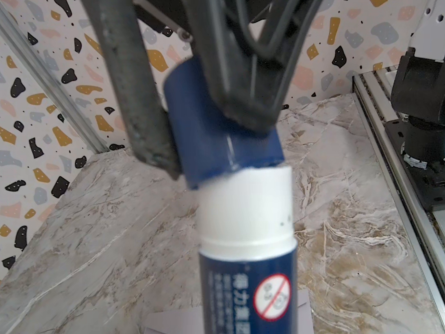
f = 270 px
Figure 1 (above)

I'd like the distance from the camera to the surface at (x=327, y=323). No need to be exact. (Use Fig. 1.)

11 inches

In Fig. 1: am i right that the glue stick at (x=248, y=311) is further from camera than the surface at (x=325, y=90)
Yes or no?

no

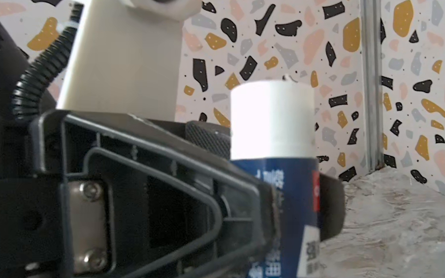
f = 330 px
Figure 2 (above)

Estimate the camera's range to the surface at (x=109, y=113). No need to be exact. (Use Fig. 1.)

32 inches

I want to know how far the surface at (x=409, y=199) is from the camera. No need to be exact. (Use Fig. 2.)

26 inches

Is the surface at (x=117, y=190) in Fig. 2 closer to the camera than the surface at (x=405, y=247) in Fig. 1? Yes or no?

yes

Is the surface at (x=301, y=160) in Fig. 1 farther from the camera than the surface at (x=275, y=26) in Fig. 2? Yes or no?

no

